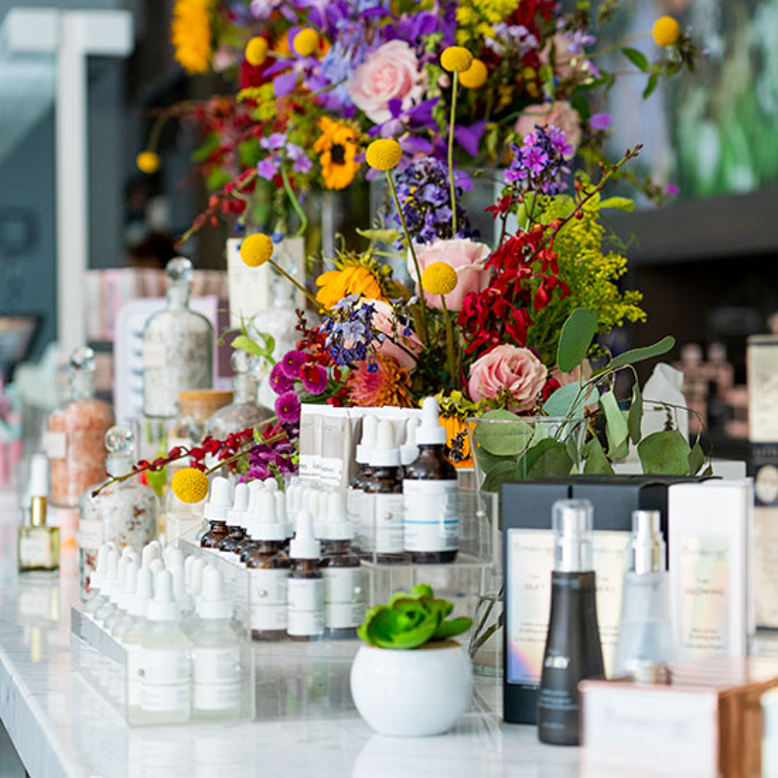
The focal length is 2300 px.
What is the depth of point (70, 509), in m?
2.521
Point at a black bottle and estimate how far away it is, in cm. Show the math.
Location: (569, 627)
Opposite edges: (560, 743), (577, 500)
Apparent size = √((577 - 560)² + (743 - 500)²) = 244 px
Real size ≈ 15.7 cm
Distance from the camera = focal length · real size / apparent size = 2300 · 15.7 / 244 = 148.0 cm
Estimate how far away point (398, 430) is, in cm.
165.8
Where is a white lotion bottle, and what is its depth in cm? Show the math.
Location: (215, 654)
Opposite edges: (211, 565), (217, 720)
Apparent size = √((217 - 211)² + (720 - 565)²) = 155 px
Real size ≈ 10.6 cm
Distance from the camera = focal length · real size / apparent size = 2300 · 10.6 / 155 = 157.3 cm
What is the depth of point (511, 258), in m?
1.781
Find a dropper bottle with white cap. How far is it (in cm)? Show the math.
Location: (432, 495)
Opposite edges: (429, 398), (432, 563)
Apparent size = √((432 - 429)² + (563 - 398)²) = 165 px
Real size ≈ 11.4 cm
Distance from the camera = focal length · real size / apparent size = 2300 · 11.4 / 165 = 158.9 cm
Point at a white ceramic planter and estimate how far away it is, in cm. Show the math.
Location: (412, 688)
Opposite edges: (351, 692), (471, 685)
Apparent size = √((471 - 351)² + (692 - 685)²) = 120 px
Real size ≈ 8.0 cm
Distance from the camera = focal length · real size / apparent size = 2300 · 8.0 / 120 = 153.3 cm
